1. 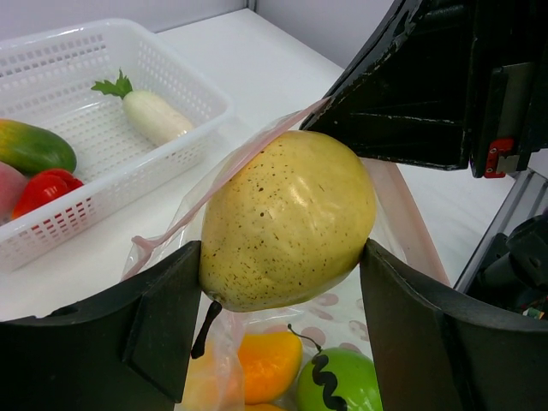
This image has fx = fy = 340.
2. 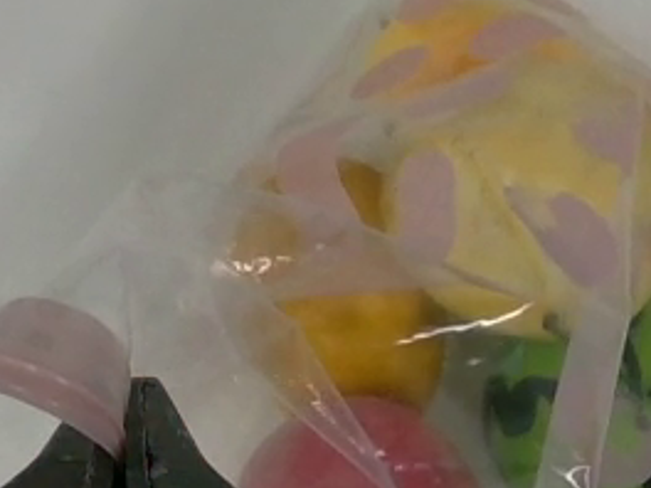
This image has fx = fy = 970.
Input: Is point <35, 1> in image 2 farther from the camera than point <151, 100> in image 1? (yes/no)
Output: no
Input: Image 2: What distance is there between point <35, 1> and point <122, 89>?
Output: 2.3 in
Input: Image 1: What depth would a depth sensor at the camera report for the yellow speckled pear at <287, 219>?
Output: 4.7 in
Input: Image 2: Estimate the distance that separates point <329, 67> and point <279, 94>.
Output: 0.8 in
